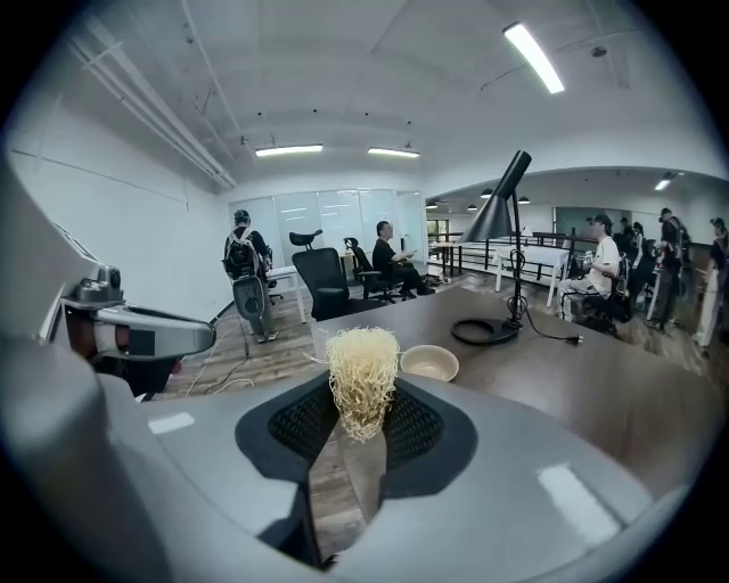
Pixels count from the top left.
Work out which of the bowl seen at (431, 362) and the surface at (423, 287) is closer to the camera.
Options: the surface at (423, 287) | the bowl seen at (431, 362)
the bowl seen at (431, 362)
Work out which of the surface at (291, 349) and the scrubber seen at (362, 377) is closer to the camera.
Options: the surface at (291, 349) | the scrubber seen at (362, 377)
the scrubber seen at (362, 377)
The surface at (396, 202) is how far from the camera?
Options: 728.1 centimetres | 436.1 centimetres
436.1 centimetres
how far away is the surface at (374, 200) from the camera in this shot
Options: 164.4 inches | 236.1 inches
164.4 inches
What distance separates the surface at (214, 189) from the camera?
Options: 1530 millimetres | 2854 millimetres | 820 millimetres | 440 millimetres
2854 millimetres
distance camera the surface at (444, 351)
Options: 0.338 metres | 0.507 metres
0.338 metres
